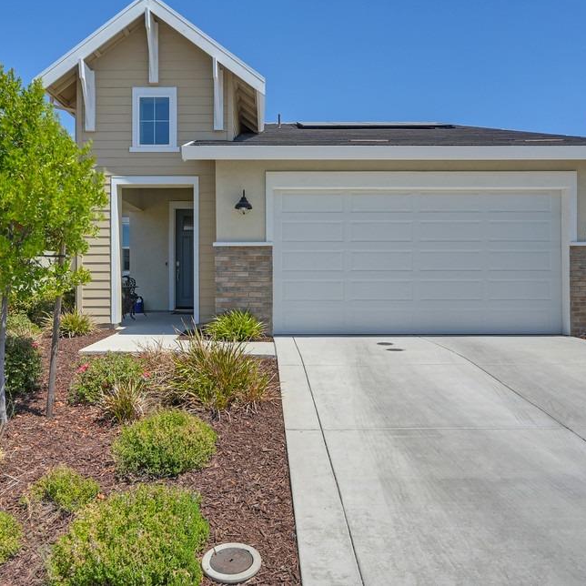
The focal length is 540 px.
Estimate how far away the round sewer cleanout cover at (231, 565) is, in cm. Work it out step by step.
Opposite edges: (201, 562), (261, 562)
Actual span ≈ 33.5 cm
Apparent span = 261 − 201 = 60 px
Distance = focal length × actual span ÷ apparent span = 540 × 33.5 ÷ 60 = 301.5 cm
